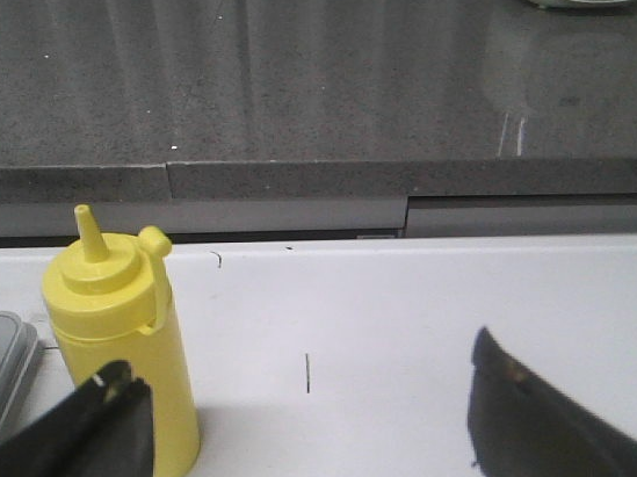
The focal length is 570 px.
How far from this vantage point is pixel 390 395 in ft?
1.393

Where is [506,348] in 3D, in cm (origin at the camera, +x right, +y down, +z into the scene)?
(14.9, 8.8, 46.2)

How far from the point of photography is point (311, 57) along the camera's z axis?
2.361 ft

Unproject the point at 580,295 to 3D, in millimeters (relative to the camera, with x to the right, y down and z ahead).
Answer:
(228, 50, 513)

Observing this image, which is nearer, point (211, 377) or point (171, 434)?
point (171, 434)

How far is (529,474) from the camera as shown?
9.0cm

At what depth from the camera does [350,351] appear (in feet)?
1.501

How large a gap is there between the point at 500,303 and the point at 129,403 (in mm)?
446

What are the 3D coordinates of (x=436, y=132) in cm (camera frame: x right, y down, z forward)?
(11.3, -10.1, 55.3)

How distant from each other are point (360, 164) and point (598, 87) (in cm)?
31.1

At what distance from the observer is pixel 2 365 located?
15.53 inches

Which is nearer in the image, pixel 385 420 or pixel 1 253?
pixel 385 420

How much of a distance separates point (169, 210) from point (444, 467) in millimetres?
325

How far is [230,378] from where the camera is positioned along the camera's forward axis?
1.421ft

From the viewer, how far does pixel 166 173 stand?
504mm

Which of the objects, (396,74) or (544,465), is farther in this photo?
(396,74)

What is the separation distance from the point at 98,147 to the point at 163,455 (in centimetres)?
30.2

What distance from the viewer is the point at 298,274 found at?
0.528m

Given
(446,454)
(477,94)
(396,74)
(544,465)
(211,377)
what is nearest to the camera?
(544,465)

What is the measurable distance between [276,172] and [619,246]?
33.8 cm

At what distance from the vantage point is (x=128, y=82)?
0.648 metres

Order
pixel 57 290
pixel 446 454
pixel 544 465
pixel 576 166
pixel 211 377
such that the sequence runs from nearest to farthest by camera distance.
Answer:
1. pixel 544 465
2. pixel 57 290
3. pixel 446 454
4. pixel 211 377
5. pixel 576 166

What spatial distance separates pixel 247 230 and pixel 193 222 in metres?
0.054
